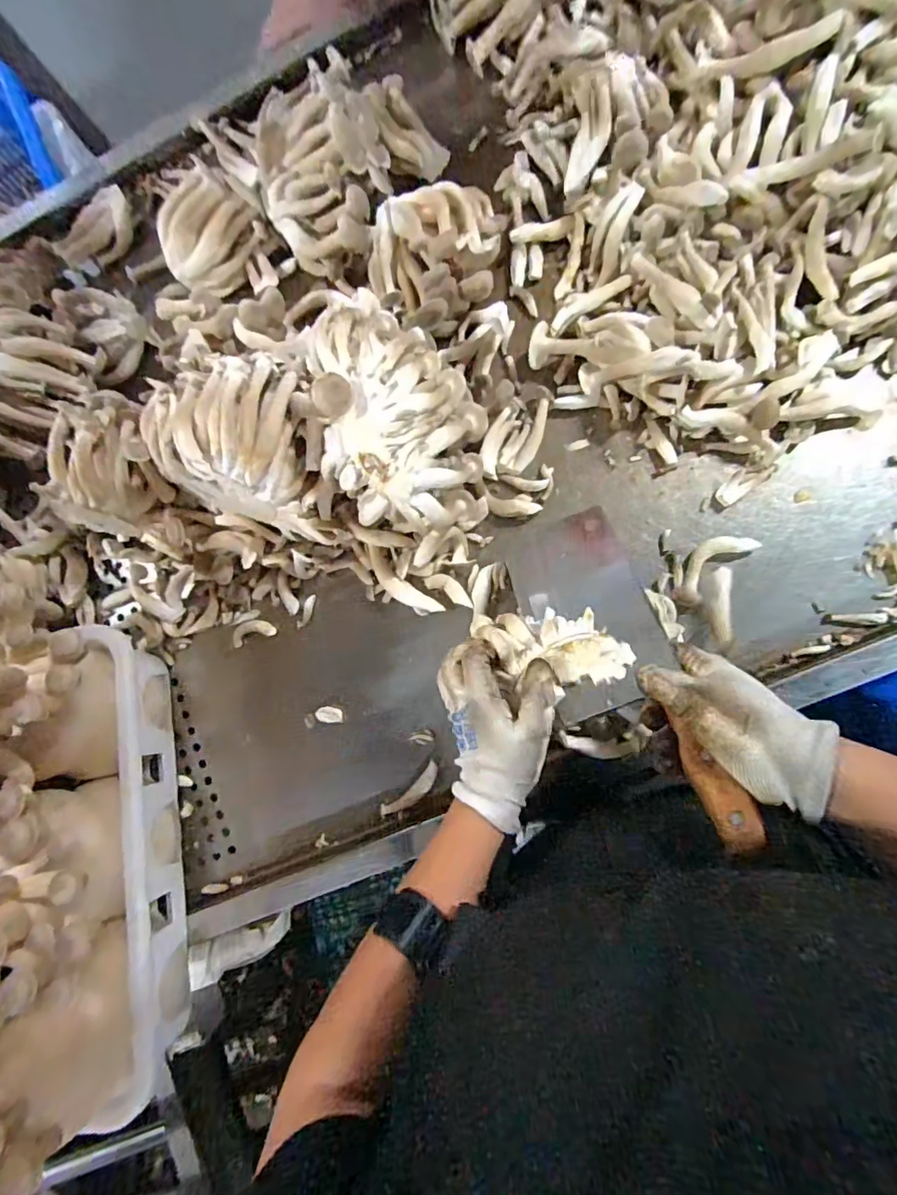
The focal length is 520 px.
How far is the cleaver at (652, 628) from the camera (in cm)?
42.0
